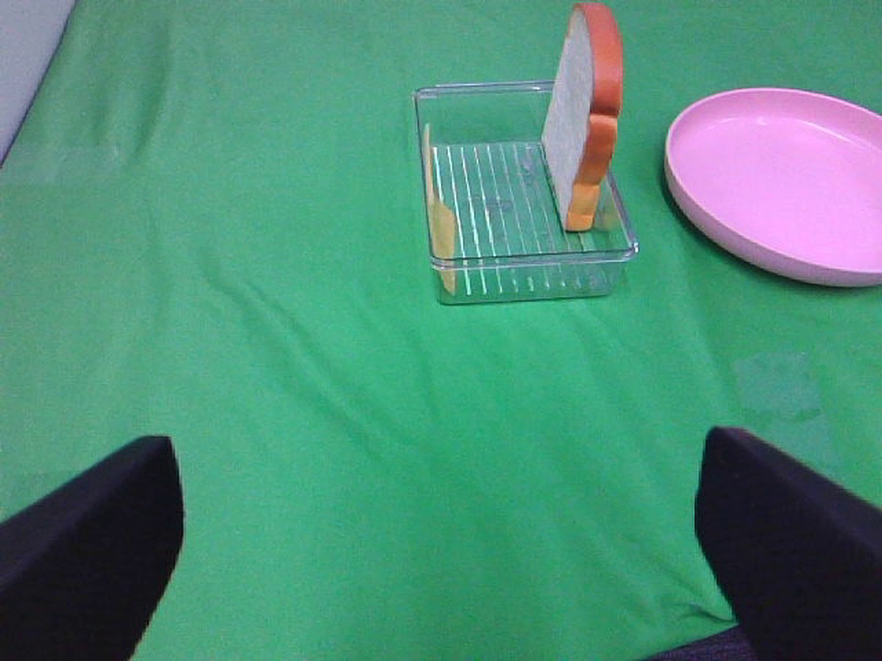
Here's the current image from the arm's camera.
Along the tool's pointing axis, how far past the tip is the round pink plate at (x=779, y=247)? Roughly is fine.
around 367 mm
Sideways, where's the round pink plate at (x=779, y=247) compared to the fingertips? Roughly is fine.
right: 249 mm
